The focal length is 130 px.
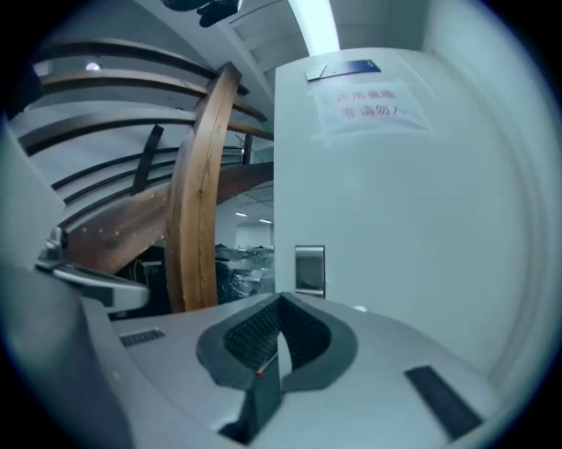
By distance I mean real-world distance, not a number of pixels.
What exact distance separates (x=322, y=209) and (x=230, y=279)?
2.675 feet

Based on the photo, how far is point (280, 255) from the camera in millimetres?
313

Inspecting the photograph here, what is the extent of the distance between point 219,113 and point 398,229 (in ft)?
2.679

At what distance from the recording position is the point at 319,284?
267 mm

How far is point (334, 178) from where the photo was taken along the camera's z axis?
277 mm

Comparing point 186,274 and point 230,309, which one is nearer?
point 230,309

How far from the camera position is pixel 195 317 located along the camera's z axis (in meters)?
0.061

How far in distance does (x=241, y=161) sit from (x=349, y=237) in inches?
119.66

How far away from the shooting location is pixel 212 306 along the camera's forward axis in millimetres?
445

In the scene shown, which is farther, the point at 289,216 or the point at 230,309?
the point at 289,216

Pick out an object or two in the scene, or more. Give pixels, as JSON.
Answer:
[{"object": "key", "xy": [266, 363]}]

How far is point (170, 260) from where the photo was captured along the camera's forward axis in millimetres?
389

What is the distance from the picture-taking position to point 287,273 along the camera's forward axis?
302mm

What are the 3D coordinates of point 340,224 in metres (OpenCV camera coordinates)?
(0.122, -0.002, 0.265)

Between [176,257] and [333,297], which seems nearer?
[333,297]

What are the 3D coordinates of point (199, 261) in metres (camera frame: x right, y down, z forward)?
(-0.296, 0.133, 0.425)

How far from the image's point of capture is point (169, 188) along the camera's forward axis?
43.7 centimetres

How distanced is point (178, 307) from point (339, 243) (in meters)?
0.564
